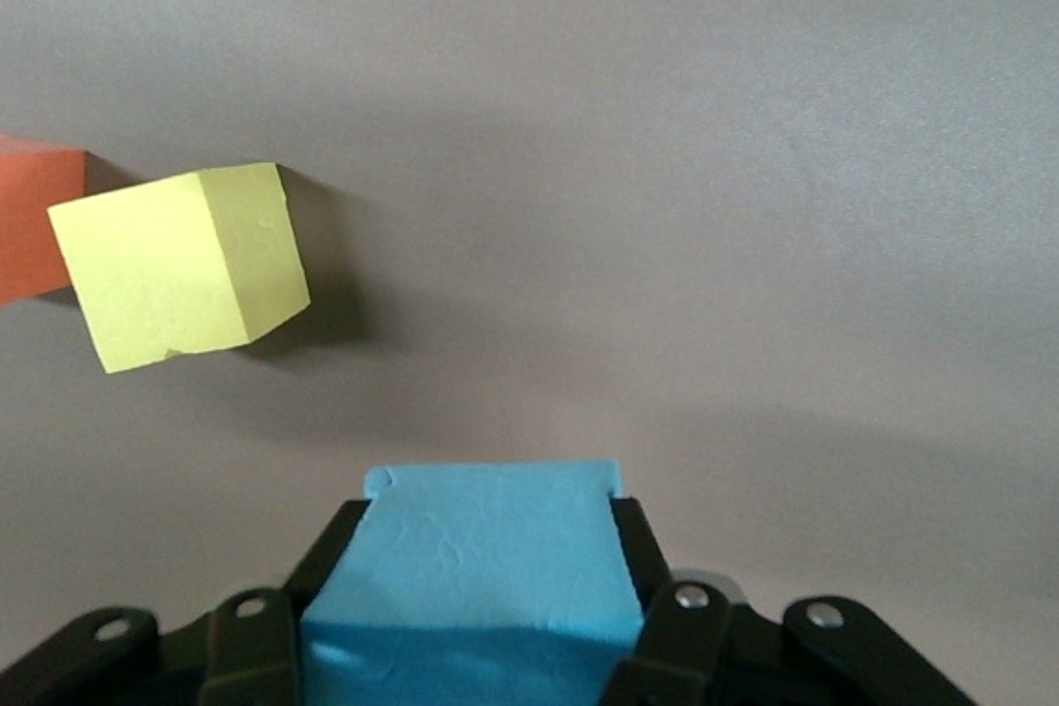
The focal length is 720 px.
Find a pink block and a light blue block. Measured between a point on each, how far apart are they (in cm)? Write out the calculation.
Pink block: pixel (2, 180), depth ~ 26.1 cm
Light blue block: pixel (479, 586), depth ~ 12.2 cm
Offset across the image ~ 20.7 cm
Depth offset = 26.1 - 12.2 = 13.9 cm
Total distance = sqrt(offset across the image**2 + depth offset**2) = sqrt(20.7**2 + 13.9**2) = 24.9 cm
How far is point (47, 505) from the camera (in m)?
0.339
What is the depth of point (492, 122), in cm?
28.5
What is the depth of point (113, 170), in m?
0.304
